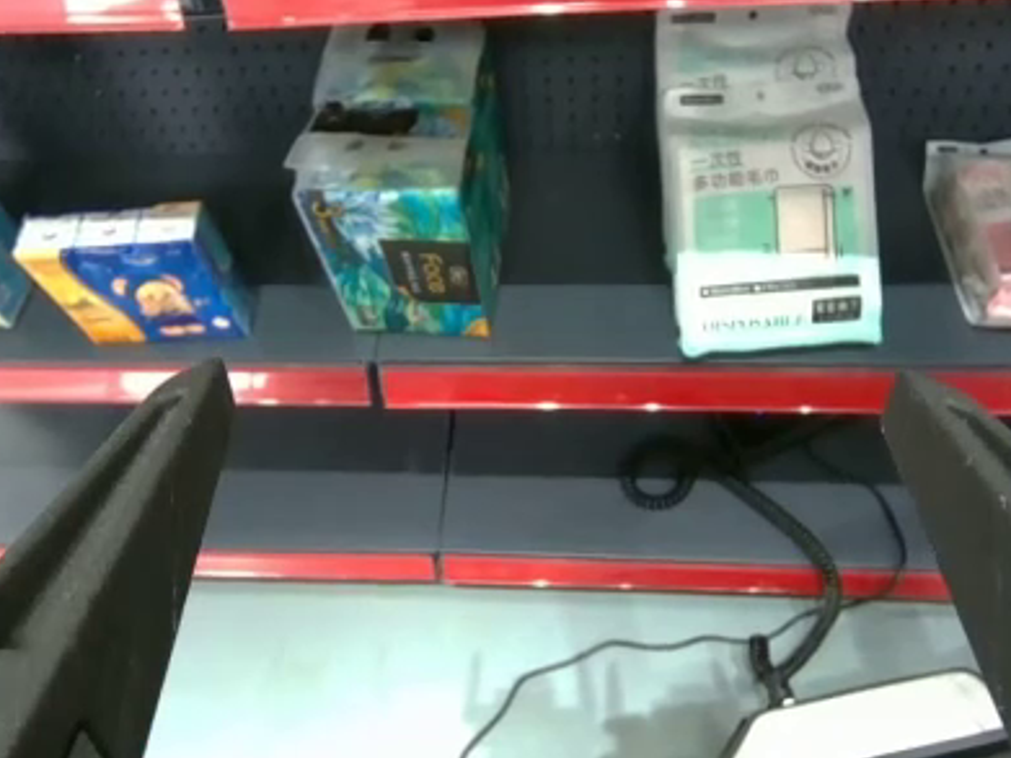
Prompt: Width of the box seen at <130, 267> please.
Response: 16.3 centimetres.

Prompt: Tell me how far into the scene the box seen at <130, 267> sits, measured from the camera.
Response: 70.0 centimetres.

